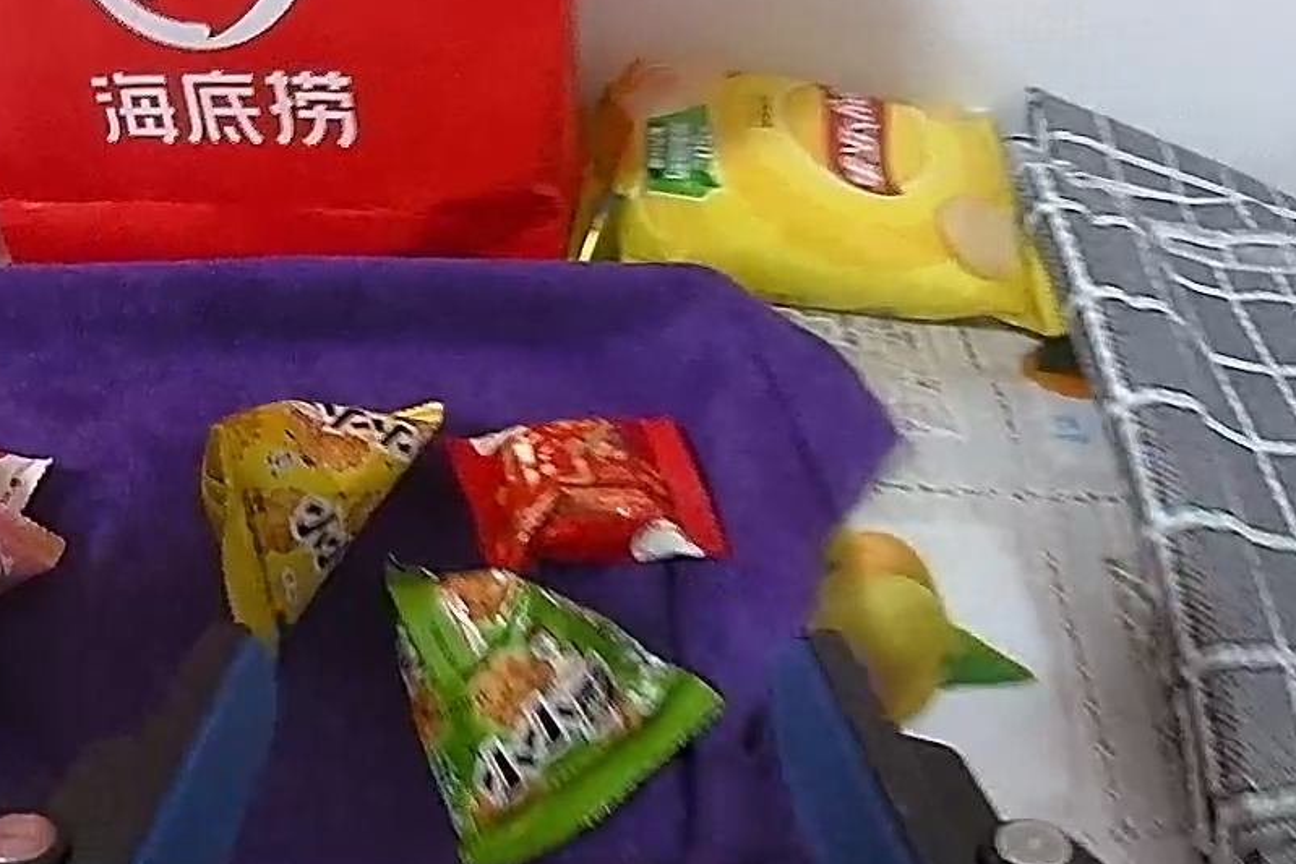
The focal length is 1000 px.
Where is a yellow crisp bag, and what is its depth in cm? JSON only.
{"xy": [815, 214], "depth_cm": 34.0}
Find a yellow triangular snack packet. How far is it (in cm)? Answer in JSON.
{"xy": [304, 498], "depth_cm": 25.1}
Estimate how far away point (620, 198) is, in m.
0.339
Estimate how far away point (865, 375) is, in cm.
33.0
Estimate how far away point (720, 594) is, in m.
0.256
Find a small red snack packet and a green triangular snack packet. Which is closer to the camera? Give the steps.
Small red snack packet: at (579, 506), depth ≈ 26.5 cm
Green triangular snack packet: at (539, 717), depth ≈ 21.7 cm
Comparison: 21.7 < 26.5
Closer to the camera: green triangular snack packet
